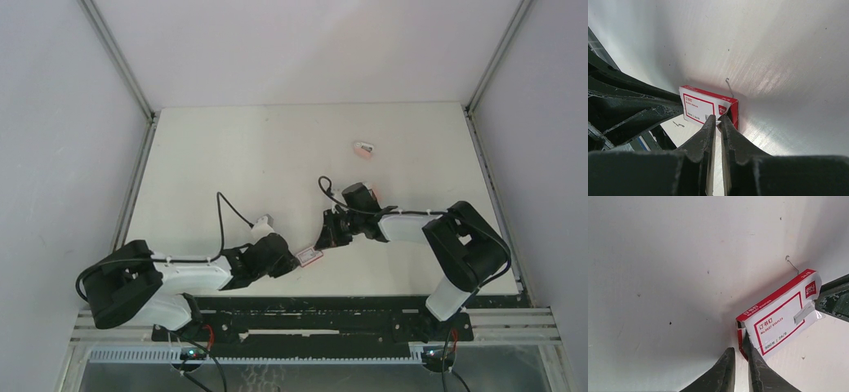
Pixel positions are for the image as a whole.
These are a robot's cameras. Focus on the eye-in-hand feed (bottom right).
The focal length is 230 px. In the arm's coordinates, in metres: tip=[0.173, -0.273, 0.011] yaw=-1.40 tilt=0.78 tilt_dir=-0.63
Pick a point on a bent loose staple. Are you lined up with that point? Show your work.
Bent loose staple: pixel (791, 262)
Going straight down, the gripper lands at: (734, 349)
Error right in the picture ≈ 0.047 m
Error up in the picture ≈ 0.053 m
Picture right, in the arm's axes = (cos(yaw), sin(yaw)) = (cos(-1.40), sin(-1.40)) = (0.170, -0.985)
Picture up, in the arm's axes = (-sin(yaw), cos(yaw)) = (0.985, 0.170)
Move = error right × picture right + error up × picture up = 0.047 × (0.170, -0.985) + 0.053 × (0.985, 0.170) = (0.060, -0.037) m
New position = tip + move = (0.173, -0.273) + (0.060, -0.037) = (0.233, -0.310) m
Distance to move = √(0.060² + (-0.037)²) = 0.070 m
Lined up (within 0.02 m)? 0.070 ≥ 0.02, so no
